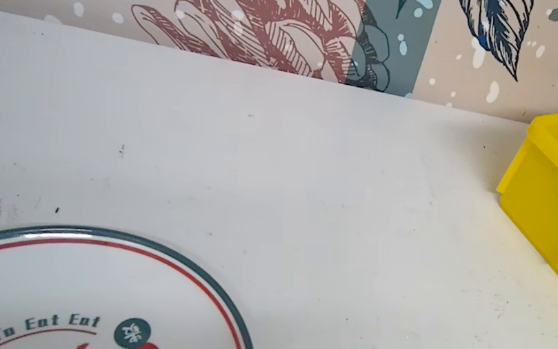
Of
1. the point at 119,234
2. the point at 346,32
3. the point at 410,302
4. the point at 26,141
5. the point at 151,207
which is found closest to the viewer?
the point at 119,234

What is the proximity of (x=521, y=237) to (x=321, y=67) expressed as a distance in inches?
11.35

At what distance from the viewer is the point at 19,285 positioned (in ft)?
1.01

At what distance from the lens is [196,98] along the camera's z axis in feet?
1.55

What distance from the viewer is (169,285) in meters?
0.31

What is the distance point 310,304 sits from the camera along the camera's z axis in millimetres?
335

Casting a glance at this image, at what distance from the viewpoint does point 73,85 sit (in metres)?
0.45

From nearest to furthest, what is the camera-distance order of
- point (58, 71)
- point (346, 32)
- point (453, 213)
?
point (453, 213)
point (58, 71)
point (346, 32)

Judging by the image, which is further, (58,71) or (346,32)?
(346,32)

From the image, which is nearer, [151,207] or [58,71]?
[151,207]

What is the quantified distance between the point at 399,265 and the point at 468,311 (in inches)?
2.67

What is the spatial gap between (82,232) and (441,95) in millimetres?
435

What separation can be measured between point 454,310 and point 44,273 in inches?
10.85

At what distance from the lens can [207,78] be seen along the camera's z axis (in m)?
0.50

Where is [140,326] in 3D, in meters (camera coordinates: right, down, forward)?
(-0.077, 0.086, 0.303)

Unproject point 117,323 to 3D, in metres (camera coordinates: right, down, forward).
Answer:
(-0.089, 0.083, 0.304)

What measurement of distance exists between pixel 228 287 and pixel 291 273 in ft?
0.15

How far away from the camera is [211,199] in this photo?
1.281ft

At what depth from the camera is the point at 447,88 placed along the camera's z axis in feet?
1.90

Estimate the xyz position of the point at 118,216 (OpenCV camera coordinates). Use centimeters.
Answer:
(-10.4, 2.9, 36.6)

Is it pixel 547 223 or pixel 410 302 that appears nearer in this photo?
pixel 410 302

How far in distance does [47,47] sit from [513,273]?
44.9 centimetres

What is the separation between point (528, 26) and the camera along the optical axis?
530mm
